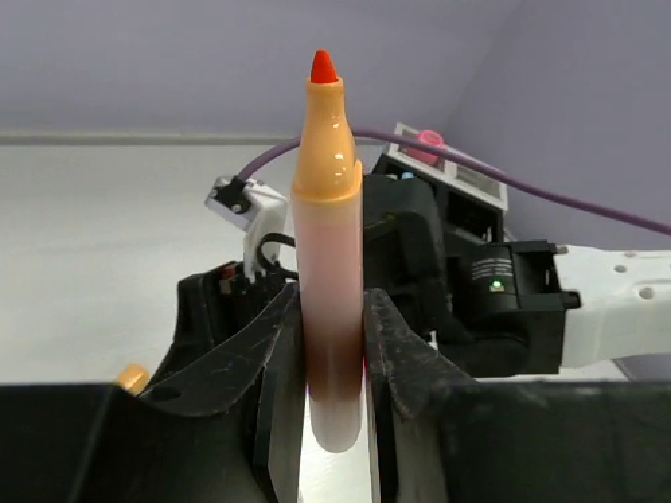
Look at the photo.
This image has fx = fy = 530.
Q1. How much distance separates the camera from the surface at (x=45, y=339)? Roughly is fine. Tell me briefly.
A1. Looking through the camera, the surface at (x=45, y=339) is about 20 inches away.

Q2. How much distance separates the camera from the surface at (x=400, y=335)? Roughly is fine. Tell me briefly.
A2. Looking through the camera, the surface at (x=400, y=335) is about 4 inches away.

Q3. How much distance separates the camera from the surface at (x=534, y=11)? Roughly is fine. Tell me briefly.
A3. Looking through the camera, the surface at (x=534, y=11) is about 35 inches away.

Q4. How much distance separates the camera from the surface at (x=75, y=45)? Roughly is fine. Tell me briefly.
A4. Looking through the camera, the surface at (x=75, y=45) is about 25 inches away.

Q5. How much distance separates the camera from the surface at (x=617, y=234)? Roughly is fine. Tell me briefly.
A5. Looking through the camera, the surface at (x=617, y=234) is about 32 inches away.

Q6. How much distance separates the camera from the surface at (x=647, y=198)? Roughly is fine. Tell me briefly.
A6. Looking through the camera, the surface at (x=647, y=198) is about 30 inches away.

